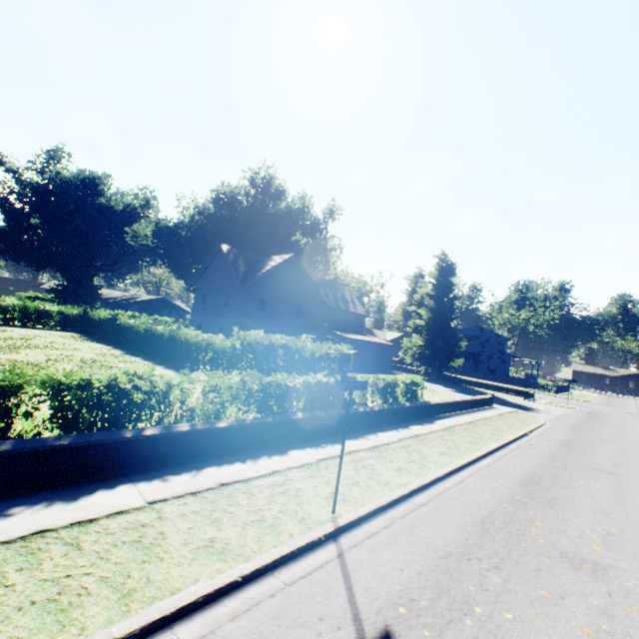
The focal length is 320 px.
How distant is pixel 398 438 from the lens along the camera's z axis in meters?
11.1

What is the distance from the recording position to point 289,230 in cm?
5203

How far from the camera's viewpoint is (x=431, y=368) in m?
40.1

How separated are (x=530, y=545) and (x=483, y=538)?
2.85 ft

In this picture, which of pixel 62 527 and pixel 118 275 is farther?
pixel 118 275

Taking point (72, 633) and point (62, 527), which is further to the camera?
point (62, 527)

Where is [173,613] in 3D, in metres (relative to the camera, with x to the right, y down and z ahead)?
(-1.56, 3.13, 3.40)

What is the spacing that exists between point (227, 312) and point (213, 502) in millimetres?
27827

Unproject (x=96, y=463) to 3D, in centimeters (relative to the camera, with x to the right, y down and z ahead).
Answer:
(-404, 261, 578)

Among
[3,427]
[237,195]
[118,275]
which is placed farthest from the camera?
[118,275]

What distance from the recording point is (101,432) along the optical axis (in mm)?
5895

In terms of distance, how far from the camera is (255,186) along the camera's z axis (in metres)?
50.3

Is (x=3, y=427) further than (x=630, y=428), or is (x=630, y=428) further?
(x=630, y=428)

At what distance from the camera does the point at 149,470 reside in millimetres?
6270

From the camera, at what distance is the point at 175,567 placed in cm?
397

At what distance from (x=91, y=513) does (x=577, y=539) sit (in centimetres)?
878

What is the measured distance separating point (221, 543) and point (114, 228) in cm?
6342

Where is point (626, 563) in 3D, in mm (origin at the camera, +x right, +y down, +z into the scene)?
(5525, 4393, 5750)

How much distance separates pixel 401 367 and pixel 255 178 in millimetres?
38322

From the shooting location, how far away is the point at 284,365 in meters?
14.6

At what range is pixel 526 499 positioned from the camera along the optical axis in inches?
310

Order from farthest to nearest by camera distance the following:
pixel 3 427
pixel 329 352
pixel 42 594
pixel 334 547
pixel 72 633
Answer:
pixel 329 352
pixel 3 427
pixel 334 547
pixel 42 594
pixel 72 633

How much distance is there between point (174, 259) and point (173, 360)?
3184 centimetres
